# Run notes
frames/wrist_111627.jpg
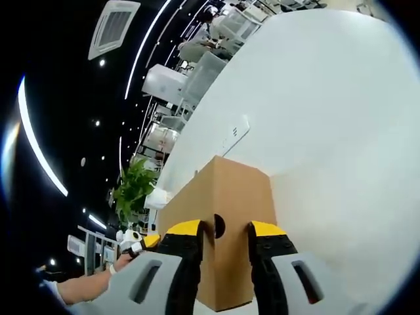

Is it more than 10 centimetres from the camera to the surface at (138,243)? yes
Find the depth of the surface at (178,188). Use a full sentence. Looking through the camera, the surface at (178,188) is about 61.2 centimetres away.
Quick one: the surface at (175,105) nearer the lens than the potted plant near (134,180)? no
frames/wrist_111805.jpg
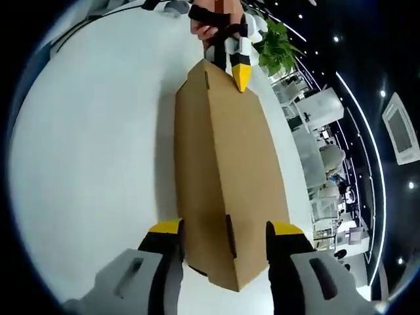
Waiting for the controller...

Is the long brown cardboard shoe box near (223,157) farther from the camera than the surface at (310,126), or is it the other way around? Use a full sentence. Between the long brown cardboard shoe box near (223,157) and the surface at (310,126), the greater distance from the camera belongs to the surface at (310,126).
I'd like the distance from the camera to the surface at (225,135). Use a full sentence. The distance from the camera to the surface at (225,135) is 14.2 centimetres.
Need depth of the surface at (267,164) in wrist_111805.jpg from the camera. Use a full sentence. The camera's distance to the surface at (267,164) in wrist_111805.jpg comes out to 18.8 centimetres.
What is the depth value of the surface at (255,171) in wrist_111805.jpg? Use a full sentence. Relative to the camera, the surface at (255,171) in wrist_111805.jpg sits at a depth of 15.7 centimetres.
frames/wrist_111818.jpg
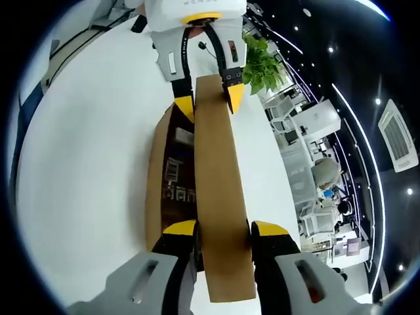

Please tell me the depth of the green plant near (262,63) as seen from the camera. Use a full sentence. The green plant near (262,63) appears at a camera distance of 49.6 centimetres.
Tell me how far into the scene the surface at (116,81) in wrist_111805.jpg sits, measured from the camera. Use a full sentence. The camera's distance to the surface at (116,81) in wrist_111805.jpg comes out to 15.4 centimetres.
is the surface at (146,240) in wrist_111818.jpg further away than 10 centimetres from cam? yes
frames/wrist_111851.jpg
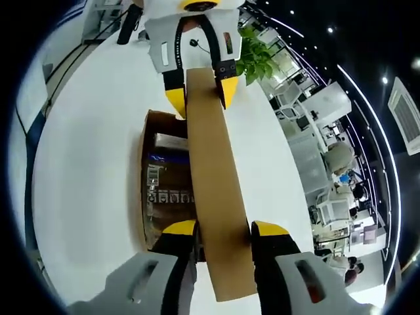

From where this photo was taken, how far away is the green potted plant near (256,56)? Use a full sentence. Looking through the camera, the green potted plant near (256,56) is about 43.1 centimetres away.
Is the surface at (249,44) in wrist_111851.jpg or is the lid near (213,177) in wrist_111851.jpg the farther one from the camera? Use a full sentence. As for the surface at (249,44) in wrist_111851.jpg and the lid near (213,177) in wrist_111851.jpg, the farther away is the surface at (249,44) in wrist_111851.jpg.
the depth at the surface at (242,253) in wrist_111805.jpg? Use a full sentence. The camera's distance to the surface at (242,253) in wrist_111805.jpg comes out to 10.5 centimetres.
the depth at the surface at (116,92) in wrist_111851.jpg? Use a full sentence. The distance from the camera to the surface at (116,92) in wrist_111851.jpg is 29.0 centimetres.
